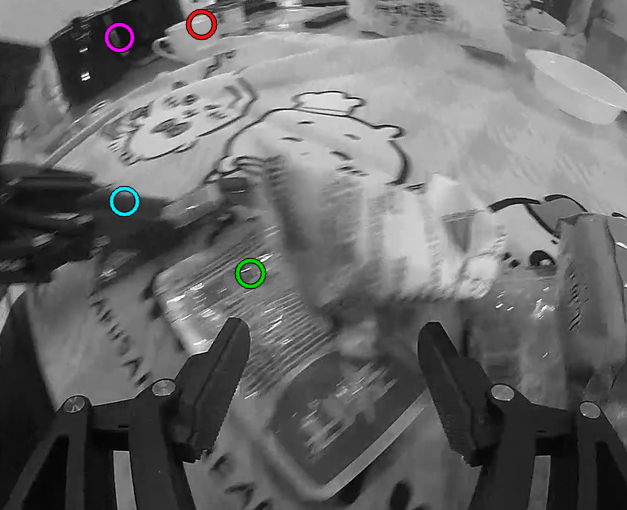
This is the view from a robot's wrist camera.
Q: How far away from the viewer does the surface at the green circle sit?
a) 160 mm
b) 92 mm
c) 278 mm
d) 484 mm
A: a) 160 mm
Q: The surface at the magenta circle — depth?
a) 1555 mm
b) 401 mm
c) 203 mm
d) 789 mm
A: b) 401 mm
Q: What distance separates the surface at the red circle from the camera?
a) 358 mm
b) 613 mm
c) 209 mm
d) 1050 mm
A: a) 358 mm
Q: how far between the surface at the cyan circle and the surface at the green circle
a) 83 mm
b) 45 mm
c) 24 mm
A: a) 83 mm
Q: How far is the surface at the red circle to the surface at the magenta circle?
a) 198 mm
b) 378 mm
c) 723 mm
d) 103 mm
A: a) 198 mm
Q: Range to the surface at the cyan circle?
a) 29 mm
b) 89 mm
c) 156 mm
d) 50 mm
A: c) 156 mm
